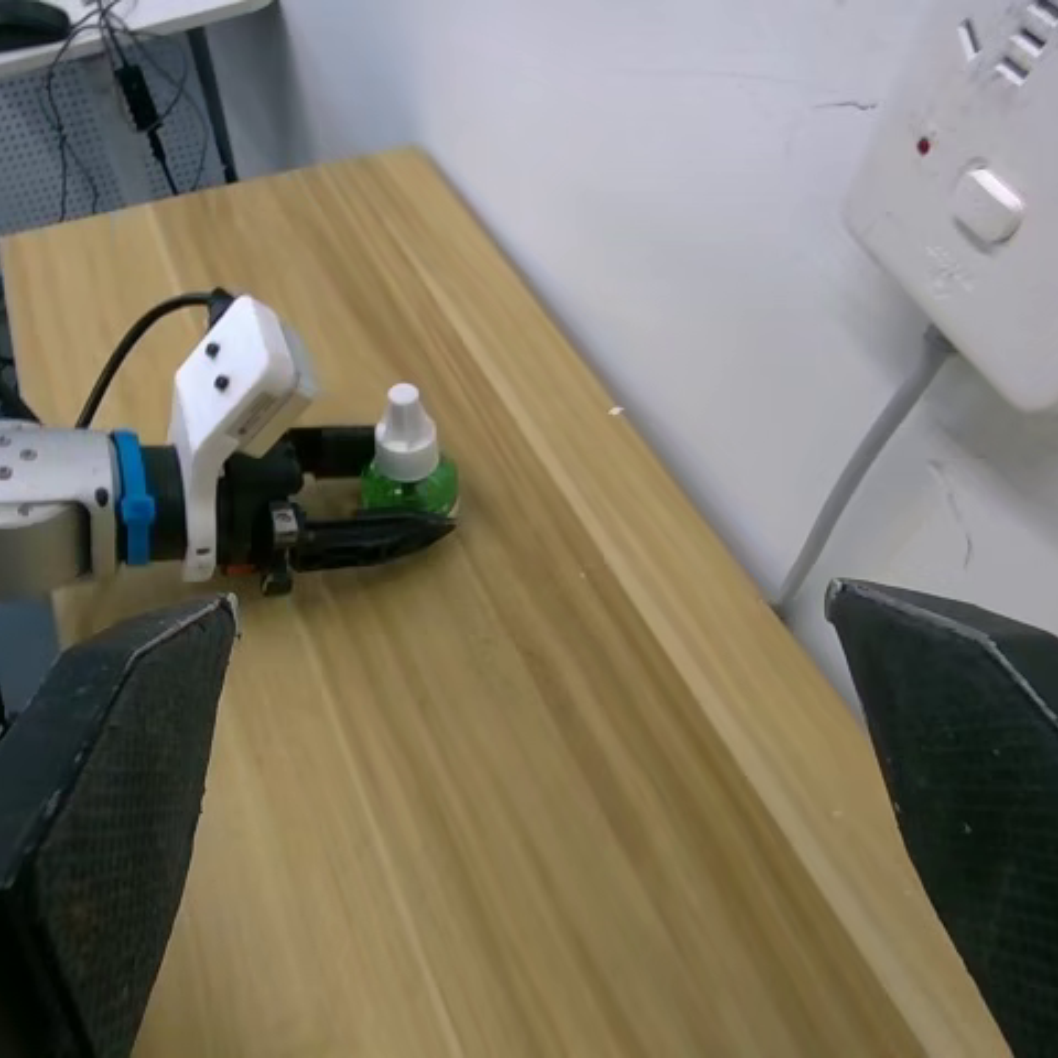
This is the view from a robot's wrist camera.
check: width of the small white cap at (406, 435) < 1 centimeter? no
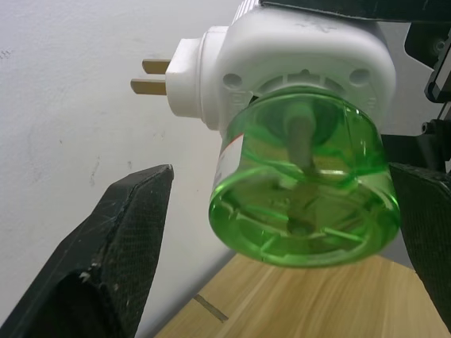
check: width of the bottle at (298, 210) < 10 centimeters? yes
